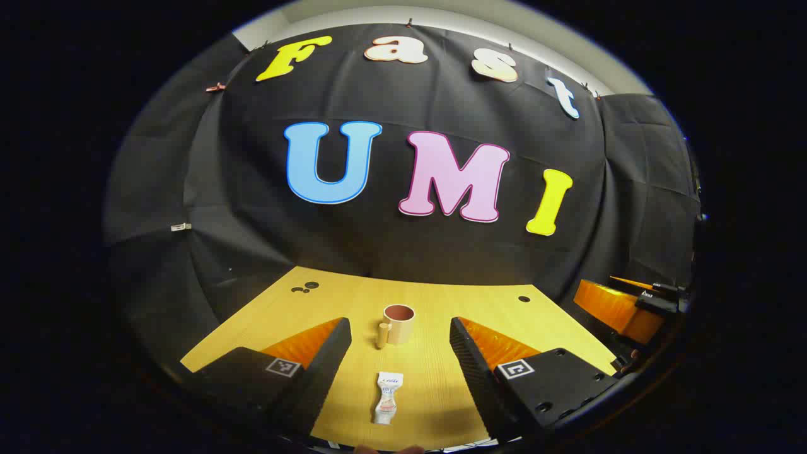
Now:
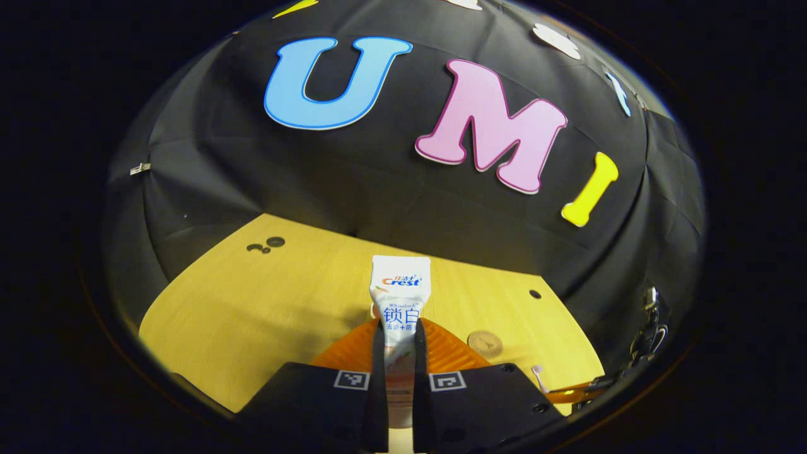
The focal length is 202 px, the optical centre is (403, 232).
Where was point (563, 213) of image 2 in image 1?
[528, 228]
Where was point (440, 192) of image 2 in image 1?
[423, 235]
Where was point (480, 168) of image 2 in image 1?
[447, 213]
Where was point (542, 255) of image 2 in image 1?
[524, 265]
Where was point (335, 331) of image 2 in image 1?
[364, 336]
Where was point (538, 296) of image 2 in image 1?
[527, 300]
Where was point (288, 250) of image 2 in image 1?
[321, 290]
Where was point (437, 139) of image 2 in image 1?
[412, 200]
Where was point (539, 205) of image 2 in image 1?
[504, 227]
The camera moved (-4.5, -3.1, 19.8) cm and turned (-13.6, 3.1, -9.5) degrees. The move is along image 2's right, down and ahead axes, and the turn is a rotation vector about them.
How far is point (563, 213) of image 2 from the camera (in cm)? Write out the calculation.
In image 1: (528, 228)
Lens distortion: too large to triangulate
Depth by eye ≈ 47.4 cm
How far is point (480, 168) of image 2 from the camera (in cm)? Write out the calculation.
In image 1: (447, 213)
Lens distortion: too large to triangulate
Depth by eye ≈ 41.6 cm
